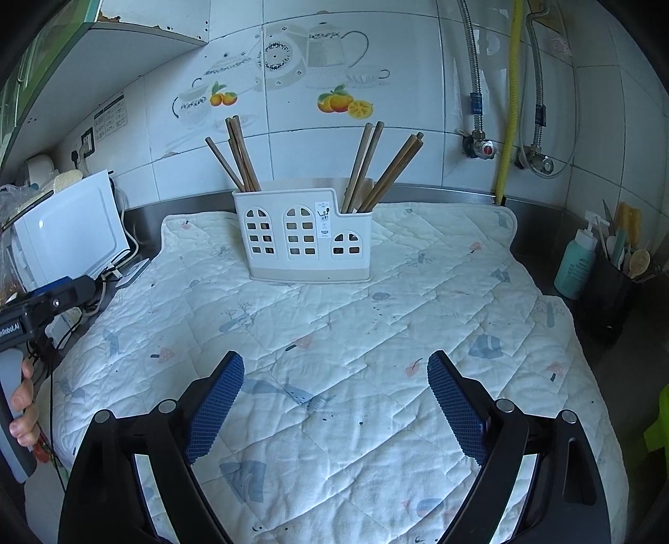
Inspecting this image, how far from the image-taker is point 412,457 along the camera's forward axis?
0.166 metres

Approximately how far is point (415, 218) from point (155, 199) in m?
0.624

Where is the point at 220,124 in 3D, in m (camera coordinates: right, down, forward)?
(-0.230, -0.326, 0.414)

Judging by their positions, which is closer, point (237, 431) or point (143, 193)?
point (237, 431)

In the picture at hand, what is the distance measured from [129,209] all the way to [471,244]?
85.6 cm

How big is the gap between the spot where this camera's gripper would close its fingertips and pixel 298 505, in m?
0.131

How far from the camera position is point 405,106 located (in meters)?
0.363

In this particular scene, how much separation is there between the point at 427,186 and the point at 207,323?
17.22 inches

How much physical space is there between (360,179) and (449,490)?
317 millimetres

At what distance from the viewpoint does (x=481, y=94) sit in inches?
11.51

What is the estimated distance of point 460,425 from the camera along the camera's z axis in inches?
3.00

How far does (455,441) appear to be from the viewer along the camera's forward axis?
6.74 inches

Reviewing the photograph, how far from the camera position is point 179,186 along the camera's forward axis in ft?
1.638

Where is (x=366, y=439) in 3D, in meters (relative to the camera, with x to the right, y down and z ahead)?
(0.028, 0.128, 0.185)

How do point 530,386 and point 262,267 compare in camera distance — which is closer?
point 530,386

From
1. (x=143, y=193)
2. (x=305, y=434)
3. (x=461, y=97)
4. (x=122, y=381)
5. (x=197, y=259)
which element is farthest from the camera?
(x=143, y=193)

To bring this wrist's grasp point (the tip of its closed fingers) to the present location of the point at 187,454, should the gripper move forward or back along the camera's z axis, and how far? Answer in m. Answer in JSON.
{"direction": "back", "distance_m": 0.073}

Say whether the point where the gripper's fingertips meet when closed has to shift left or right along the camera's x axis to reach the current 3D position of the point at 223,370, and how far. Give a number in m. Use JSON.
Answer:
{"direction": "left", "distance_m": 0.046}

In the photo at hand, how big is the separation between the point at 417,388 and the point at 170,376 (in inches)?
10.48

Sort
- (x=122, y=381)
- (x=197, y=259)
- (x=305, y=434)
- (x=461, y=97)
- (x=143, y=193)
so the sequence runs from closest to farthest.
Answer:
(x=305, y=434)
(x=122, y=381)
(x=461, y=97)
(x=197, y=259)
(x=143, y=193)

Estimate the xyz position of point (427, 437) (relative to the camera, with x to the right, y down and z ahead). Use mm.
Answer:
(79, 128, 179)

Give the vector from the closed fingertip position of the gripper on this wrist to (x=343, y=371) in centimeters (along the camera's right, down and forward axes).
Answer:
(0.9, 5.0, 11.9)

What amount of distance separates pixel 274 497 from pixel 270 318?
216 millimetres

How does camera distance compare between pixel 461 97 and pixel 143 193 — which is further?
pixel 143 193

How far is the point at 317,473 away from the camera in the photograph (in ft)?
0.531

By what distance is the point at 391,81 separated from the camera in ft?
1.115

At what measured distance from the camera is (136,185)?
0.503 meters
